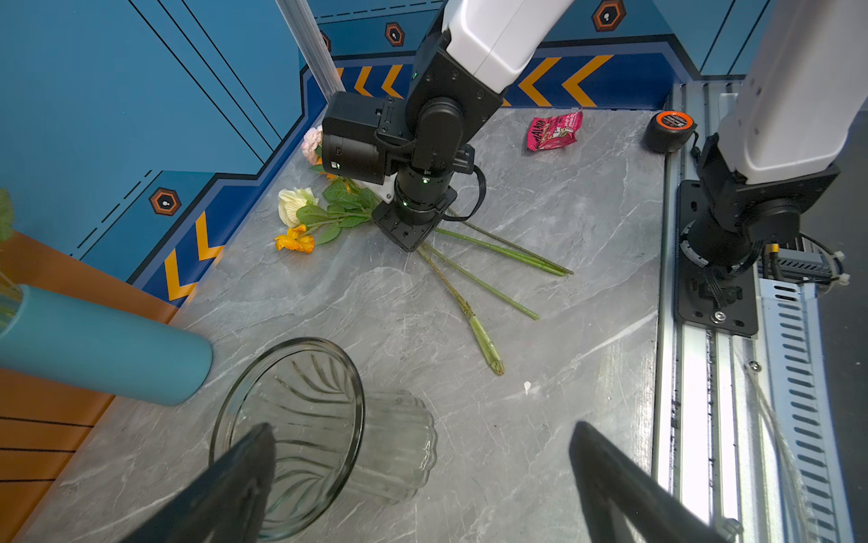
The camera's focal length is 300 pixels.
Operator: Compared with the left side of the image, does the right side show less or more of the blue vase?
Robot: less
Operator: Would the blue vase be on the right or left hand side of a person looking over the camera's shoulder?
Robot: left
